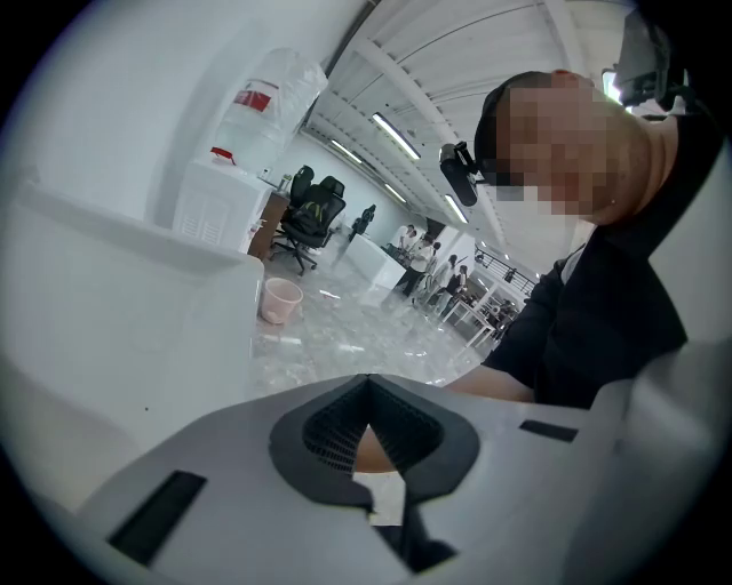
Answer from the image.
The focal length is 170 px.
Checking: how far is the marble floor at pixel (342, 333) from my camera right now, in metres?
1.566

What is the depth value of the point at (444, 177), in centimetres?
356.6

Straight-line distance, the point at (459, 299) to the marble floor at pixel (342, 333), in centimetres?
385.5

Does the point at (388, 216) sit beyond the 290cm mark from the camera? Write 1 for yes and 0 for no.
1

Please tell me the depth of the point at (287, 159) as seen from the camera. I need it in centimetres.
415.0

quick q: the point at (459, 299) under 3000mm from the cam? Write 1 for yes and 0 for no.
0

